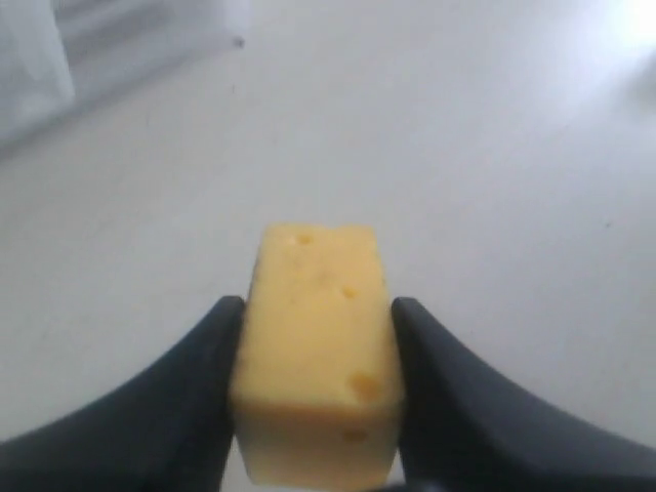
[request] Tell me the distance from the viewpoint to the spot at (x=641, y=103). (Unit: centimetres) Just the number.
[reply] 39
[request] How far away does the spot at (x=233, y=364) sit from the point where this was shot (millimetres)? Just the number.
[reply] 99
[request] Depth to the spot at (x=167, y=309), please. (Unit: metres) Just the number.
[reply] 0.26
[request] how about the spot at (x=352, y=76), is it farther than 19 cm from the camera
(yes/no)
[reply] yes
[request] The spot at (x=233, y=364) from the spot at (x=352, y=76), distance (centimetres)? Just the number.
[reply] 33
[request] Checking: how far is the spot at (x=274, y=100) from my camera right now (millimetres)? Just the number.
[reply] 367
